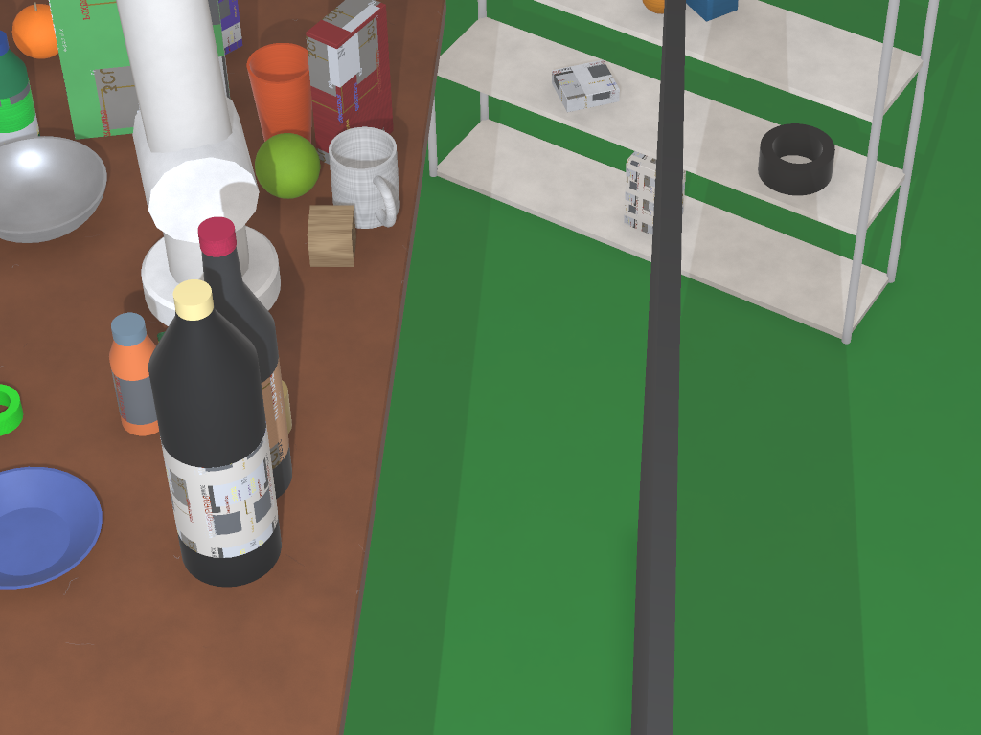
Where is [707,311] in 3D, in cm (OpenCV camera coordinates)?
(34.3, -8.9, 350.6)

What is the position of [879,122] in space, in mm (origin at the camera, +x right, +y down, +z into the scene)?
(551, -347, 3133)

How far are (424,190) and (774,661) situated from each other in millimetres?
1103

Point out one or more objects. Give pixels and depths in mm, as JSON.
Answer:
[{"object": "bottle", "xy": [133, 374], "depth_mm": 1986}, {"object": "bowl", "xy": [47, 188], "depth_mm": 2283}]

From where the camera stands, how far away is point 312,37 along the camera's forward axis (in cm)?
219.6

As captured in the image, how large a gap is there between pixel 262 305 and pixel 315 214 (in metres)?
0.34

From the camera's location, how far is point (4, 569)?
75.98 inches

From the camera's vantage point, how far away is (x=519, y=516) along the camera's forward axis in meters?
3.21

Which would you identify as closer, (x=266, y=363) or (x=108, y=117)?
(x=266, y=363)

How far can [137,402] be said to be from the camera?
6.601 ft

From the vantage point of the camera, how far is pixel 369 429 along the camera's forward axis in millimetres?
2046

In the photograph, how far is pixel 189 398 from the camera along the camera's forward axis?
5.745 ft

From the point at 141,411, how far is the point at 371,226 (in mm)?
346

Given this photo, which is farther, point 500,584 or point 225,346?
point 500,584

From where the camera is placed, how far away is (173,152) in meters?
2.00

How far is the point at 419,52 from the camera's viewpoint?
2.44m

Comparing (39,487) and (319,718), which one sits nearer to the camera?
(319,718)

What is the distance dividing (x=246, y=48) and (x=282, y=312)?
42.5 cm
